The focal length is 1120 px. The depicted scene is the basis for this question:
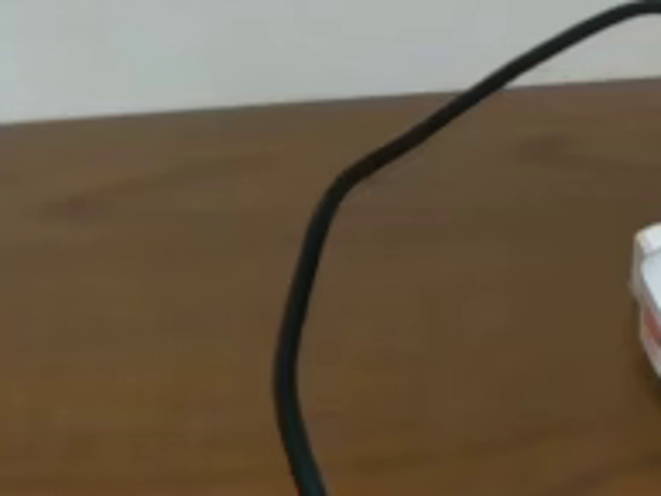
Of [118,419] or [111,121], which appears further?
[111,121]

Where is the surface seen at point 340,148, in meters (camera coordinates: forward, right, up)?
(0.569, 0.007, 0.050)

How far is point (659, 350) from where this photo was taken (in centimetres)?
35.2

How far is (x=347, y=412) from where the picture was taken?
384mm

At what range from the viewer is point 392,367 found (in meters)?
0.403

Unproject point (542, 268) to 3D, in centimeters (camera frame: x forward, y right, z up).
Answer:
(45.1, 8.8, -0.9)

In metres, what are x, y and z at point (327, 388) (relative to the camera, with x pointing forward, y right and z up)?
(0.397, 0.000, -0.050)

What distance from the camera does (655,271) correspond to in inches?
13.91

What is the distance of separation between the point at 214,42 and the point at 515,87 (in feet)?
0.547

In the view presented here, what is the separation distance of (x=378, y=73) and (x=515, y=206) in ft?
0.512

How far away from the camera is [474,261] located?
1.505 feet

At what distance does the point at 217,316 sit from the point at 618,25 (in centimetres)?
30.1

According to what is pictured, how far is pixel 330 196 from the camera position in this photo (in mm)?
520

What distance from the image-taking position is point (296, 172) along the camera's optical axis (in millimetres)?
549

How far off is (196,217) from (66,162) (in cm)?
10.0

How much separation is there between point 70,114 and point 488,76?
232 millimetres

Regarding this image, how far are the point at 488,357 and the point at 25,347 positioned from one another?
0.583ft

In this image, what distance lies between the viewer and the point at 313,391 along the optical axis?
1.299 feet

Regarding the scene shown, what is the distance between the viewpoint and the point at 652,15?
1.978 feet
